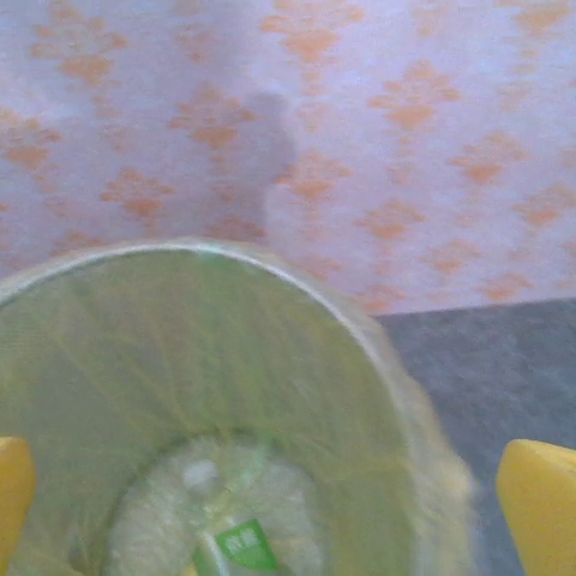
Question: If only the white cap near [202, 473] can be moved, which way, left or right, should it go in the camera image to line up with the gripper?
Answer: Right.

Question: From the camera's view, if the gripper moved a little leftward, would the space between it and the white cap near [202, 473] get smaller or larger?
Answer: Smaller.

